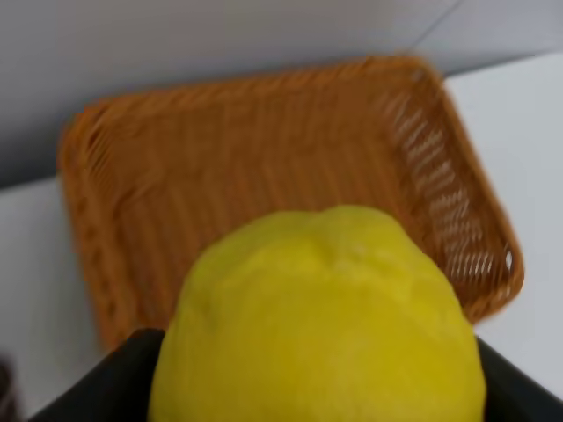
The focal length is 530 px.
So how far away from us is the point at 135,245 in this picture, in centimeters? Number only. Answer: 33.7
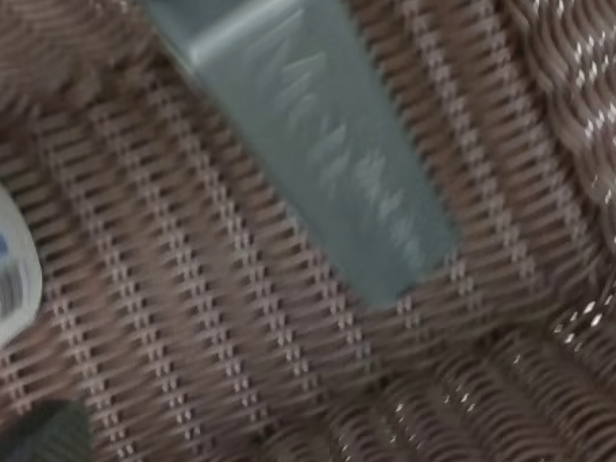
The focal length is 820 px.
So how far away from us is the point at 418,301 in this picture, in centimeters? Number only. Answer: 26.5
